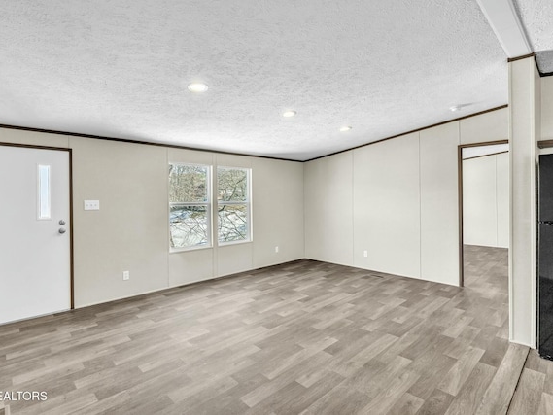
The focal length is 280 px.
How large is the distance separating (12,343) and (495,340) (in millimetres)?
4663

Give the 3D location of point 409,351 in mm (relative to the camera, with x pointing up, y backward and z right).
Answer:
(-1280, -2542, 1181)

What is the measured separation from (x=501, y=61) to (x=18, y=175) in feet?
16.9

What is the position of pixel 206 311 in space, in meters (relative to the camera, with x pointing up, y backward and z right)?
(-1.30, -3.50, -0.88)

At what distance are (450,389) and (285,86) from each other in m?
2.79

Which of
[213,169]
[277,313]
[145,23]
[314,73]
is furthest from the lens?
[213,169]

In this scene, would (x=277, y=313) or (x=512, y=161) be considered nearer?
(x=512, y=161)

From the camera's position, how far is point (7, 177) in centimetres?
313

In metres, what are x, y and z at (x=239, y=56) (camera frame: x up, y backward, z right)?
(1.14, -2.14, -0.28)

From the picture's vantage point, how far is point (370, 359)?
2422mm

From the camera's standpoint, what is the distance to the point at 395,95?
322 centimetres

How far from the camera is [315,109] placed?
3.39 metres

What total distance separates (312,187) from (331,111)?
121 inches

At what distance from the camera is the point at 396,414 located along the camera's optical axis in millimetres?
1796

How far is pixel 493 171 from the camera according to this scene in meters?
7.70

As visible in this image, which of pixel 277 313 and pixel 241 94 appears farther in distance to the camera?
pixel 277 313

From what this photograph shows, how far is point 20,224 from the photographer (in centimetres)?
321

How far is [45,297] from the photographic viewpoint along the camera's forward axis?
3369 millimetres

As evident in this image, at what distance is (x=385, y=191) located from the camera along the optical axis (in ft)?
17.0

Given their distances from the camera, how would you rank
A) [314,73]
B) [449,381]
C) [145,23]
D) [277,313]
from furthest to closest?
1. [277,313]
2. [314,73]
3. [449,381]
4. [145,23]

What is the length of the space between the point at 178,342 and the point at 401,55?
3276 mm

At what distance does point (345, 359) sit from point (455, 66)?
9.26ft

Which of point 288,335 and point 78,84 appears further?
point 288,335
